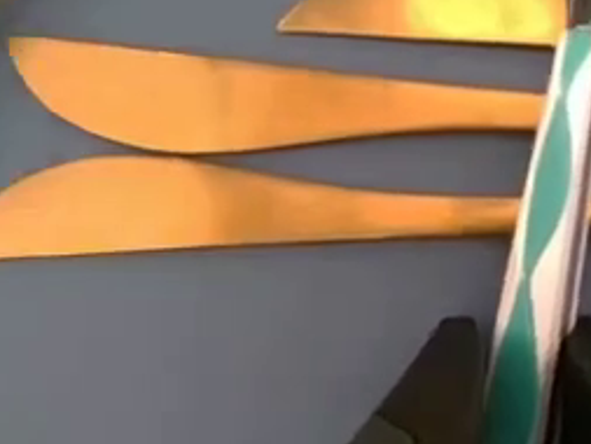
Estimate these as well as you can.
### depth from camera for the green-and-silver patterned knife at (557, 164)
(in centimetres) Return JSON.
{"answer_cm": 9.7}

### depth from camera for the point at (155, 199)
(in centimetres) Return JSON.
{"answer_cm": 11.8}

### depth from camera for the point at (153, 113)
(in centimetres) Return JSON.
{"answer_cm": 11.8}

